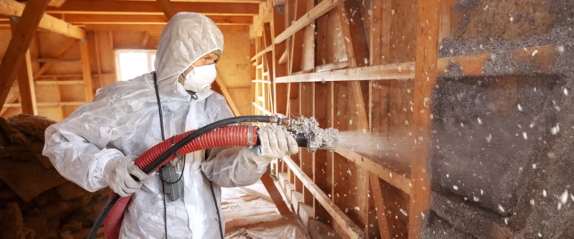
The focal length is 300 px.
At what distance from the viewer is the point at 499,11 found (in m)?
0.96

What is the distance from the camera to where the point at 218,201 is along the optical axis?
5.23ft

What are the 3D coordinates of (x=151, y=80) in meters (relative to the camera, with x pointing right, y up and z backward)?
(-0.63, 0.18, -1.42)

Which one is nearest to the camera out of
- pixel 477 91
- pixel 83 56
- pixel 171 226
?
pixel 477 91

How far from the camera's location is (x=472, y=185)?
1.06 meters

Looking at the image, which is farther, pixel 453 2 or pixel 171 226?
pixel 171 226

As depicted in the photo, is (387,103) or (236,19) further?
(236,19)

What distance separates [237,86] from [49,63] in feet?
15.4

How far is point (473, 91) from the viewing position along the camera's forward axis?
1.04 metres

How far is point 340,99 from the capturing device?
8.12 ft

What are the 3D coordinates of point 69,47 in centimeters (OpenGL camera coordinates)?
(-541, 179, -753)

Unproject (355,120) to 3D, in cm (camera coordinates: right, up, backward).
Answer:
(51, -1, -227)

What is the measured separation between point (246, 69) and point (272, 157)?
6.53 meters

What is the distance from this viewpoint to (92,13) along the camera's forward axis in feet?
15.9

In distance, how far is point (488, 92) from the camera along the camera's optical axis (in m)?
1.01

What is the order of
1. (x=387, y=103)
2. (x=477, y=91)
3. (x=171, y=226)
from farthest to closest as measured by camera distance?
(x=387, y=103), (x=171, y=226), (x=477, y=91)

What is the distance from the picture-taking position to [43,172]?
10.3 feet

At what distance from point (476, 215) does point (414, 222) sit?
0.31m

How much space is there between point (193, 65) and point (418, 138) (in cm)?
102

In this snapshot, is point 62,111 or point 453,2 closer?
point 453,2

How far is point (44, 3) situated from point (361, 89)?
10.7 feet

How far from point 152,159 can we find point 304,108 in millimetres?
2178

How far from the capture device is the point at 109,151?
1249 millimetres
